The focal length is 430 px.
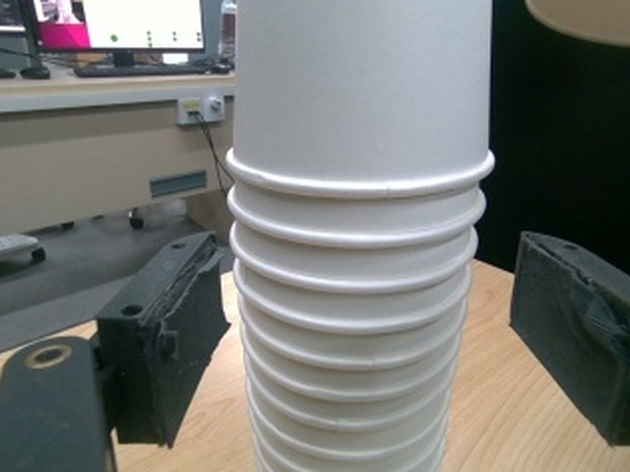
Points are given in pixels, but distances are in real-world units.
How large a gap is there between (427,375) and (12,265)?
6.616 feet

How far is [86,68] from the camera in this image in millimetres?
1478

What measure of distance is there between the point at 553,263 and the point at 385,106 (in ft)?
0.169

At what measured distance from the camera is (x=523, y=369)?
391 millimetres

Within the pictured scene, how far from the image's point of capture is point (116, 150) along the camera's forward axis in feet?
4.550

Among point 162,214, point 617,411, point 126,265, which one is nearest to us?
point 617,411

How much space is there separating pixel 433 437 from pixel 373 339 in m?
0.068

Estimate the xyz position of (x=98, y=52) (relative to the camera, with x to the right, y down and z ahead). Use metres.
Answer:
(-0.781, -0.664, 1.565)

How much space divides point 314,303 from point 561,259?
67 millimetres

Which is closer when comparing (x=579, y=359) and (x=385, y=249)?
(x=579, y=359)

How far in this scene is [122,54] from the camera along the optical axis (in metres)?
1.631

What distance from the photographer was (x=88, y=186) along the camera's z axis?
1378 millimetres

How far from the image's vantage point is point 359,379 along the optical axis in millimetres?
137

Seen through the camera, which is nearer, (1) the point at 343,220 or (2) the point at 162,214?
(1) the point at 343,220

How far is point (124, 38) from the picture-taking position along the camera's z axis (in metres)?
1.587

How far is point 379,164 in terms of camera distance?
10.9 cm

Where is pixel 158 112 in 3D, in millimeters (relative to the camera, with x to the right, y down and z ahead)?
(-512, -405, 1420)

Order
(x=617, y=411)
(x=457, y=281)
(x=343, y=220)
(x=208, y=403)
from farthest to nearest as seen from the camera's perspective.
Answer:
(x=208, y=403), (x=457, y=281), (x=343, y=220), (x=617, y=411)

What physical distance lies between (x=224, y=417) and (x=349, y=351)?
249 mm

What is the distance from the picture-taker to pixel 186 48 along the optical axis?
1.722 m

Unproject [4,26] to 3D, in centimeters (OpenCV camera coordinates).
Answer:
(-101.2, -68.5, 141.7)

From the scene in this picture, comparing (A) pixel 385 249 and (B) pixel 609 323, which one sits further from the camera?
(A) pixel 385 249

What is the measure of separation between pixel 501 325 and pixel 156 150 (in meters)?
1.305
